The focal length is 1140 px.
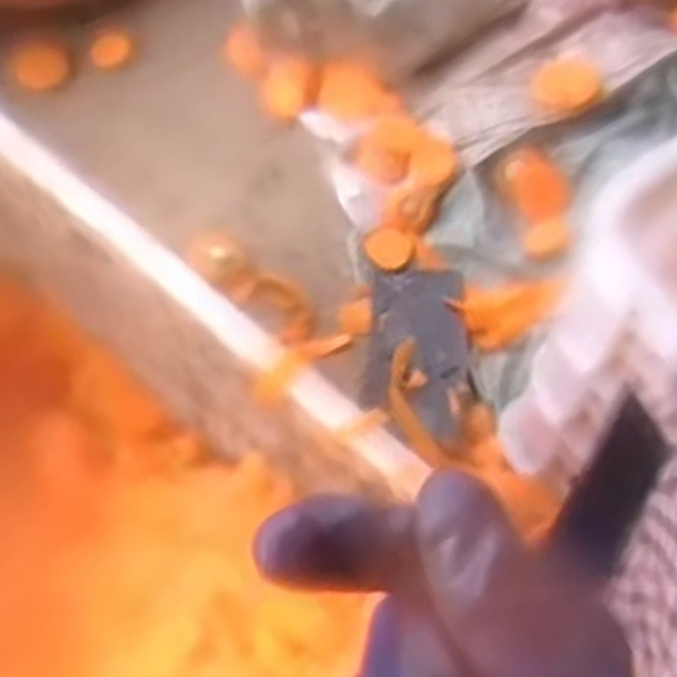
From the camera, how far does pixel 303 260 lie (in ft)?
3.08

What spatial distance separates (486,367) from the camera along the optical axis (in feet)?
2.96

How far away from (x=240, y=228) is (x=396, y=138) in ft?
0.49

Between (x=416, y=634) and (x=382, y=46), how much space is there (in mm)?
767

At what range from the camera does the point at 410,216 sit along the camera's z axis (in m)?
0.94

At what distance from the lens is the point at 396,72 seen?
97.1cm

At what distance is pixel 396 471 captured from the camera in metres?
0.54

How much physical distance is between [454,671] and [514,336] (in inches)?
25.93

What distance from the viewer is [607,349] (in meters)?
0.65

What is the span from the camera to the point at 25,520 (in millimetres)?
728

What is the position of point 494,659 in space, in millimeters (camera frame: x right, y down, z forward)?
(35, 72, 261)

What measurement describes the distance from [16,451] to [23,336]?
0.07 meters

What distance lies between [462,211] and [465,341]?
0.11 metres

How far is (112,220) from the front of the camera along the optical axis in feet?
1.91

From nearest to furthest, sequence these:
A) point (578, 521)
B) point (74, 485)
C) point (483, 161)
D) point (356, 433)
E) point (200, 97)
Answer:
point (578, 521) → point (356, 433) → point (74, 485) → point (483, 161) → point (200, 97)

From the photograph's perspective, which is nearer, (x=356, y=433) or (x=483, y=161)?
(x=356, y=433)

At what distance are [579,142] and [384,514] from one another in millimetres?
740

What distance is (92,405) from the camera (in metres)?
0.75

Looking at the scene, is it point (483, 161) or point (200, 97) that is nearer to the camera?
point (483, 161)

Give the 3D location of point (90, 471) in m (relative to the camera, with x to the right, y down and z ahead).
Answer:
(-0.158, 0.084, 0.741)

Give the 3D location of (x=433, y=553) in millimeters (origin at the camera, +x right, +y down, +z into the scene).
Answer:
(22, 49, 263)

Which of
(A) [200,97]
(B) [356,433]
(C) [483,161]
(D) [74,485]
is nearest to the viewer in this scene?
(B) [356,433]
